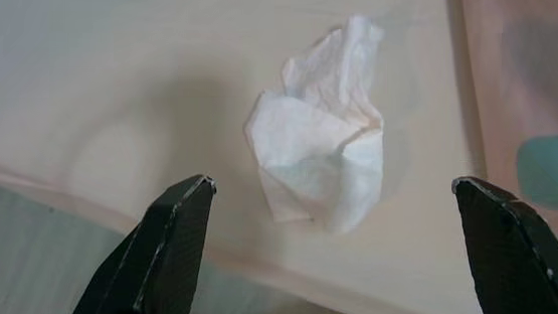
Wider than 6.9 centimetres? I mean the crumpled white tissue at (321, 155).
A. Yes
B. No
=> A
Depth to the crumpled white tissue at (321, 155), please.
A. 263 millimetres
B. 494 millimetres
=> A
